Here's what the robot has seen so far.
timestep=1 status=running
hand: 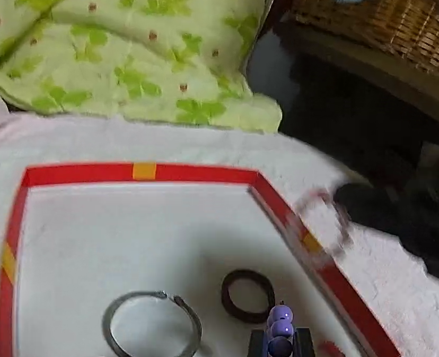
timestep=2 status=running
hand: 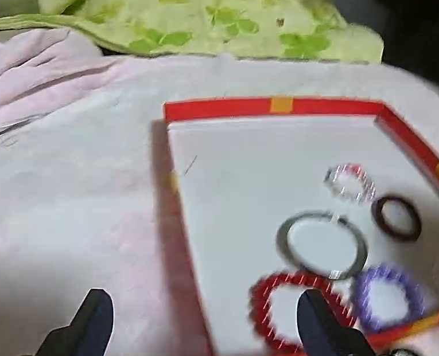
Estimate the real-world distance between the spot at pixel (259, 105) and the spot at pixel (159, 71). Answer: The distance is about 19.9 cm.
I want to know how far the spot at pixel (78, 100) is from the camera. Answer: I'd say 43.6 cm.
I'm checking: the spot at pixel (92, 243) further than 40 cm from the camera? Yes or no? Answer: no
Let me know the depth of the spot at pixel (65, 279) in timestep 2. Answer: That's 21.6 cm.
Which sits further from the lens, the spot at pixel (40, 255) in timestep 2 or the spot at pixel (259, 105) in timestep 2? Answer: I'd go with the spot at pixel (259, 105) in timestep 2.
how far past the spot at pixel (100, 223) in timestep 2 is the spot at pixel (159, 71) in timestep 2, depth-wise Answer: About 24.0 cm.
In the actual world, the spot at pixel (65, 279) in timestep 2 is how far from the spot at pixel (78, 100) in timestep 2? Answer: It comes to 29.2 cm.
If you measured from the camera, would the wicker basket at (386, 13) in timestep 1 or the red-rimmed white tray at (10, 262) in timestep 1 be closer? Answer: Closer: the red-rimmed white tray
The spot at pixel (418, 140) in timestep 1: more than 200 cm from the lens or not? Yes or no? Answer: no
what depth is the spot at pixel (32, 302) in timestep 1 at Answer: 18.8 cm or so.
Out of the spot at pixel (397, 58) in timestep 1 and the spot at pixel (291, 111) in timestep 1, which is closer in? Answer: The spot at pixel (397, 58) in timestep 1 is nearer.
